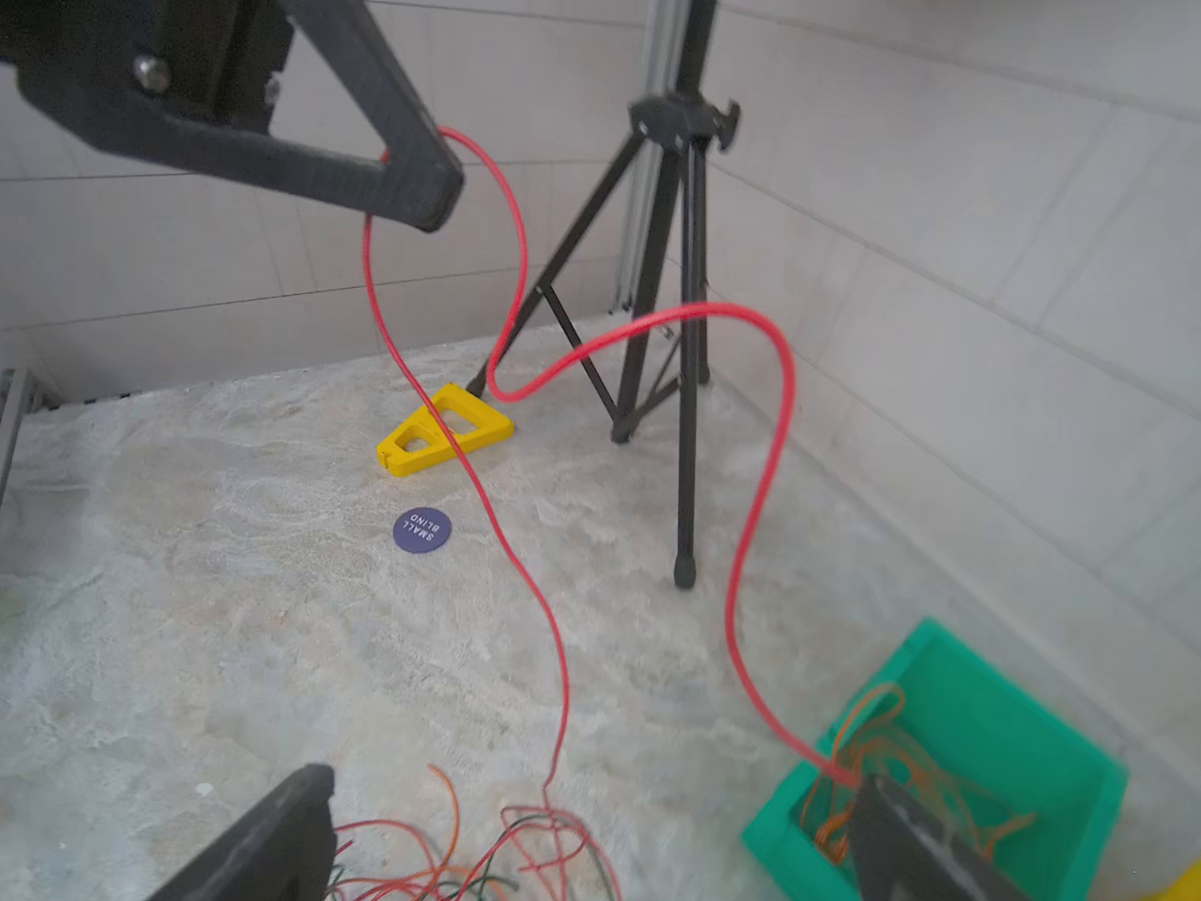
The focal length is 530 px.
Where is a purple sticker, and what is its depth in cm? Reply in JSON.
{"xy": [420, 530], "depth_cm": 47.4}
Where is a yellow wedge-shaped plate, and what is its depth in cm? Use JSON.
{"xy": [493, 428], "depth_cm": 56.3}
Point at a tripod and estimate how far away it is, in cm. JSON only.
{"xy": [673, 121], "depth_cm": 36.4}
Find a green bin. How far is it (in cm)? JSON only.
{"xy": [989, 734], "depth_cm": 34.6}
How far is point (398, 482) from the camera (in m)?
0.517
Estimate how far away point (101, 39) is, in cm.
12.1
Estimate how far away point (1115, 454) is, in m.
0.390
